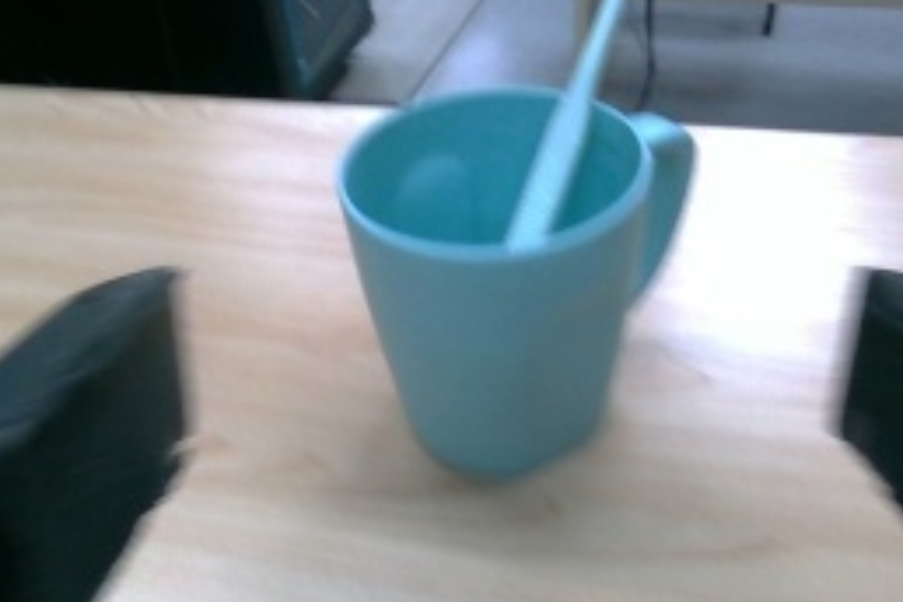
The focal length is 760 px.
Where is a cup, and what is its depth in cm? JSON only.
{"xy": [495, 299], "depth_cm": 18.9}
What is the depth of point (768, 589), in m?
0.21
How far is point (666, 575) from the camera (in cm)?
21.8
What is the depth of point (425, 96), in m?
1.84
